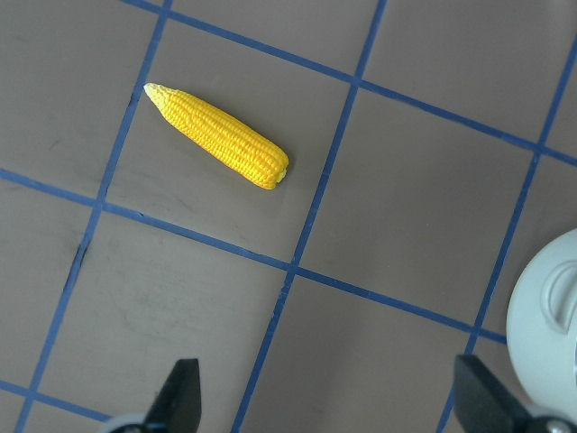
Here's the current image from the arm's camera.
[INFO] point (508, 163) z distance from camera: 51.5 centimeters
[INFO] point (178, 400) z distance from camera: 12.0 centimeters
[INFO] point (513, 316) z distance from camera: 48.5 centimeters
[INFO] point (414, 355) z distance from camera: 51.1 centimeters
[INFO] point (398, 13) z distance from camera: 50.3 centimeters
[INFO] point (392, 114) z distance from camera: 50.5 centimeters
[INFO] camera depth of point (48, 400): 48.7 centimeters
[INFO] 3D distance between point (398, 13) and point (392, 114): 12.1 centimeters
